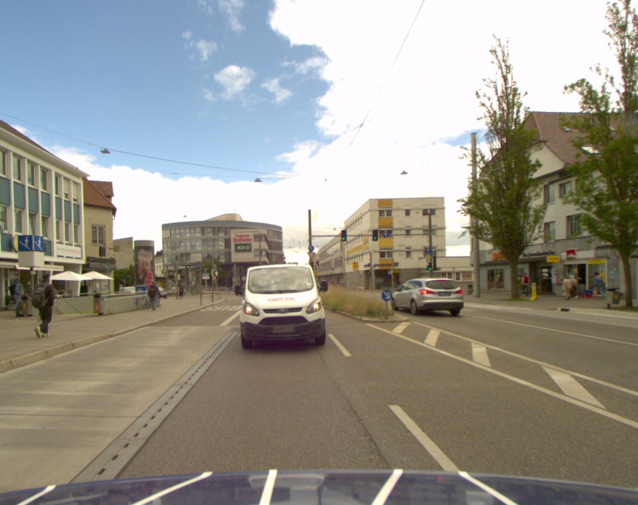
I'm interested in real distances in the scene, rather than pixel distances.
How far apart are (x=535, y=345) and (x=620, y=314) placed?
10.2m

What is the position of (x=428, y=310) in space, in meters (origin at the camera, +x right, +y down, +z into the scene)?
(3.90, 2.17, 14.03)

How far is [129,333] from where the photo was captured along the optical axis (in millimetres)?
10919

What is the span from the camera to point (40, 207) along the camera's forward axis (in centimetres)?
2193

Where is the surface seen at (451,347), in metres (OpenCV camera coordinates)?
(2.91, 2.16, 8.60)

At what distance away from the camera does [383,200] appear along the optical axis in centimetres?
6343

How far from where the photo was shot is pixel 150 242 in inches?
1017

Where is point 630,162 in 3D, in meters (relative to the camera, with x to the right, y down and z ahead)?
(12.91, -3.66, 17.79)

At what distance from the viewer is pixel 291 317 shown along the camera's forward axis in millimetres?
7822

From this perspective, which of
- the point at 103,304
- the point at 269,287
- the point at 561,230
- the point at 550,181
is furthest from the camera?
the point at 550,181

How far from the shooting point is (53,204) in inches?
913

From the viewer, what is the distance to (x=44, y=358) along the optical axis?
6798 mm

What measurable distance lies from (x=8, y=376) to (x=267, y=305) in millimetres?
4978

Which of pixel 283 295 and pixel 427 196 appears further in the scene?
pixel 427 196

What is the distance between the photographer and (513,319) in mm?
14812

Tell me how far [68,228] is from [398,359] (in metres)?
27.4

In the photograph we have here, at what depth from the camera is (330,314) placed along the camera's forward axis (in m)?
17.2

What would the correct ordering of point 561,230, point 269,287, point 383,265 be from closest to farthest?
point 269,287 → point 561,230 → point 383,265

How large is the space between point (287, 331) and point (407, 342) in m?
3.12

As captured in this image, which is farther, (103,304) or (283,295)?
(103,304)

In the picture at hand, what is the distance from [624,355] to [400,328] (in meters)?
5.25

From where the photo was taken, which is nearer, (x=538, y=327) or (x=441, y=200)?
(x=538, y=327)

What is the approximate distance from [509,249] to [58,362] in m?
26.5
